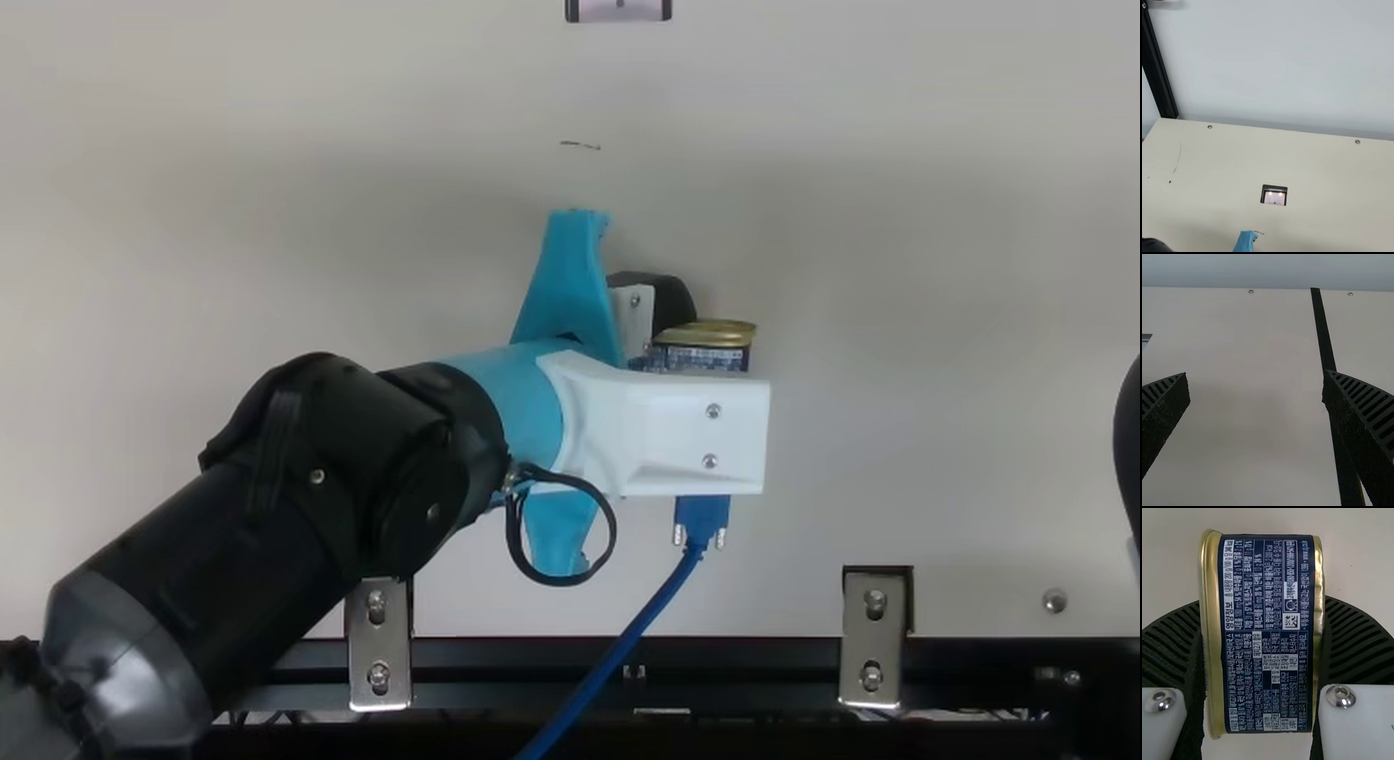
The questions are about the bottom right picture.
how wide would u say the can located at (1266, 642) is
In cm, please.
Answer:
4.6 centimeters wide.
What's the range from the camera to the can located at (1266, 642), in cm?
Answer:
About 10.0 centimeters.
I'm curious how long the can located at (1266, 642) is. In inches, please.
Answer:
I'd put the can located at (1266, 642) at 3.2 inches.
